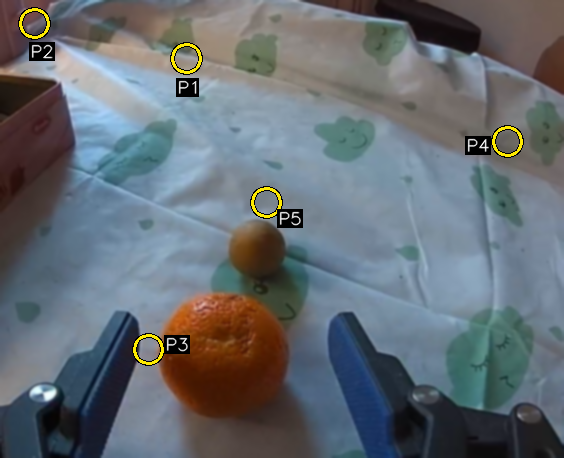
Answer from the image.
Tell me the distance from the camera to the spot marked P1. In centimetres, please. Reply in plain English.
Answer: The scene depth at the spot marked P1 is 32.7 centimetres.
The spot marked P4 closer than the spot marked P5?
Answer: Nope
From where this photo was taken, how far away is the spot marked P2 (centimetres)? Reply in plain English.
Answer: The spot marked P2 has a depth from the camera of 36.7 centimetres.
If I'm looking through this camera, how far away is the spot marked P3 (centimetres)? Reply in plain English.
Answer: The spot marked P3 lies at roughly 14.2 centimetres from the camera.
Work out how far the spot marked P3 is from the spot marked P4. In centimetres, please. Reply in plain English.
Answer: Going straight from the spot marked P3 to the spot marked P4 covers 31.7 centimetres.
